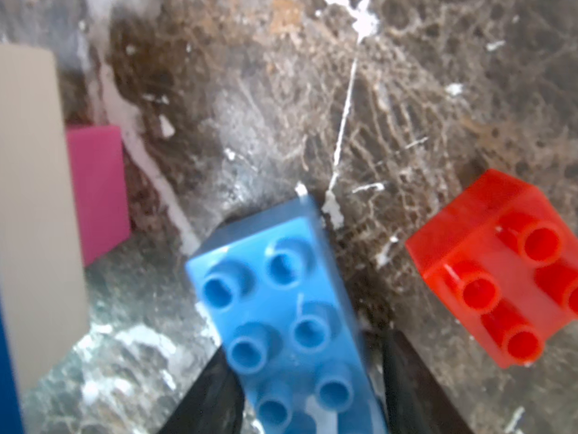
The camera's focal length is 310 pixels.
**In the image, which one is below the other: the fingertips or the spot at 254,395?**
the spot at 254,395

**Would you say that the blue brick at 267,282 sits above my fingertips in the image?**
yes

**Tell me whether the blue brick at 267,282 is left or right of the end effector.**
left

